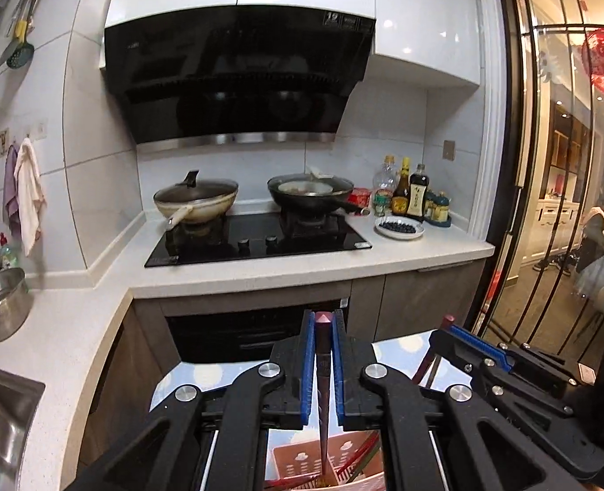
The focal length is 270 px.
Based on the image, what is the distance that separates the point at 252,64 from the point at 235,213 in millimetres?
668

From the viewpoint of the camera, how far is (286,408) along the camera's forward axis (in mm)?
67

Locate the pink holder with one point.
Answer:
(342, 489)

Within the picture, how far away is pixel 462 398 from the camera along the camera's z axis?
0.192ft

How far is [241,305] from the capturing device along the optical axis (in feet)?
2.55

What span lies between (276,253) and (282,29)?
0.72 metres

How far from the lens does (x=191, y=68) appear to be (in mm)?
684

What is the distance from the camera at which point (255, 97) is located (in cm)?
93.4

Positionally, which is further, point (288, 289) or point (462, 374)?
point (288, 289)

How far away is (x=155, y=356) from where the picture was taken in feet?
2.59

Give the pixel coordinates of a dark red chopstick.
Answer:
[323,401]

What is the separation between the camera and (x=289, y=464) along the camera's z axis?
26.2cm

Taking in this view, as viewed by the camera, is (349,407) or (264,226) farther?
(264,226)

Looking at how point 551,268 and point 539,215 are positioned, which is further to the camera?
point 551,268

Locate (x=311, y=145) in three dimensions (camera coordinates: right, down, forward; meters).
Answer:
(0.038, -0.462, 1.202)

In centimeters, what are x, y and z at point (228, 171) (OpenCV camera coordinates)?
(-33.6, -33.3, 116.8)

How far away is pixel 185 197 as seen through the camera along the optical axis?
844mm

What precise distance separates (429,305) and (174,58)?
1272mm

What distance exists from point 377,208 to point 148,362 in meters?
1.14
